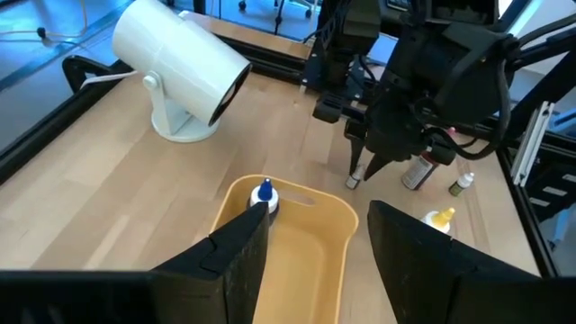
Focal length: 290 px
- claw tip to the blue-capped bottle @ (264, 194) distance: 18.1 centimeters.
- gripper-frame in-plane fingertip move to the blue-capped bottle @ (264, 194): 3.7 centimeters left; 7.0 centimeters down.
